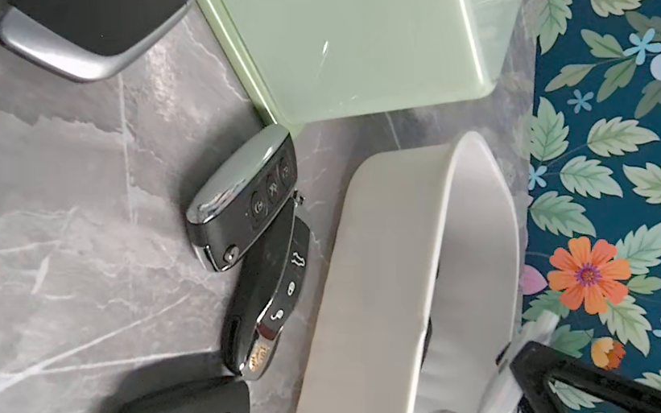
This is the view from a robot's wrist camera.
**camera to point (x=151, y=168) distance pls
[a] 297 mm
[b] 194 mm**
[b]

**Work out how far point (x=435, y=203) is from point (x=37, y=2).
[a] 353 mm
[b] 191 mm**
[b]

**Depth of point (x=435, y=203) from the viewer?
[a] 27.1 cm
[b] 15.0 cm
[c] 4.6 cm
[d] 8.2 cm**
[a]

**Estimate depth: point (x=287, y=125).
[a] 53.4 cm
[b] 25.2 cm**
[b]

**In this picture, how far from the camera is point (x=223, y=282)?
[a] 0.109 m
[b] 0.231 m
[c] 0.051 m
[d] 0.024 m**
[b]

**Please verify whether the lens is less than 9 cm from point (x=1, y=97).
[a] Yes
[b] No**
[b]

